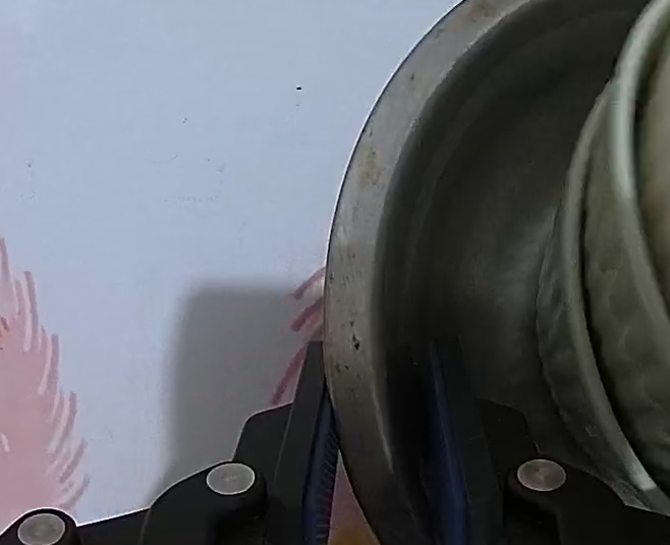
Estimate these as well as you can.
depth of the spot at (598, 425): 3.9 inches
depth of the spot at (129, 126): 6.7 inches
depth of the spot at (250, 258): 6.4 inches
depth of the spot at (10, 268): 6.4 inches
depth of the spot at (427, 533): 3.8 inches
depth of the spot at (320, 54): 7.0 inches
